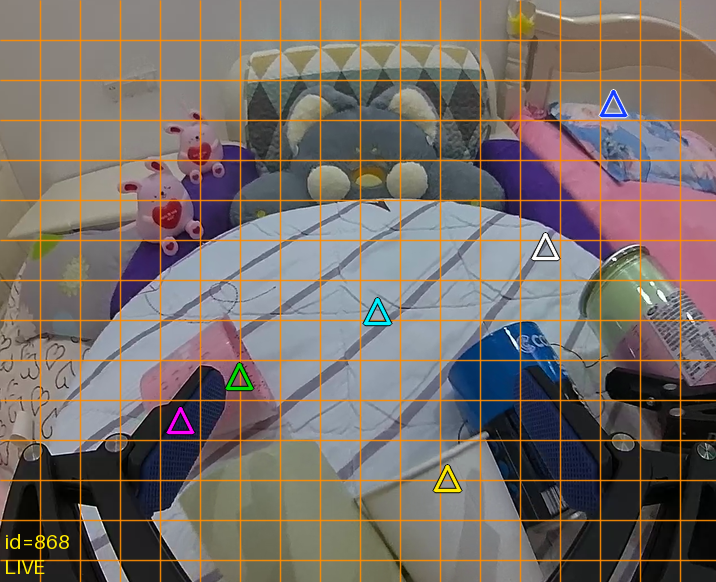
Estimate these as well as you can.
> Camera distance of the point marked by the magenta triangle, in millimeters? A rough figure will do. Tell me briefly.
That's 82 mm.
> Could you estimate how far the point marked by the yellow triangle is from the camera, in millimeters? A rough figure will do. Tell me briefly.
It's about 125 mm away.
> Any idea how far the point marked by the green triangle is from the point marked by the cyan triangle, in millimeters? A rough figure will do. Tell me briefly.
roughly 125 mm
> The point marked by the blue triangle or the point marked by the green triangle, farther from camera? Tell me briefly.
I think the point marked by the blue triangle.
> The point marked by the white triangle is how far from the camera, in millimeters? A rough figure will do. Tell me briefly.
Estimated at 310 mm.
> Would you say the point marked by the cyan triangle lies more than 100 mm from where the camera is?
yes
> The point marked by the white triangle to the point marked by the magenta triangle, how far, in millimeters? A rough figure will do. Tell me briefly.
Around 336 mm.
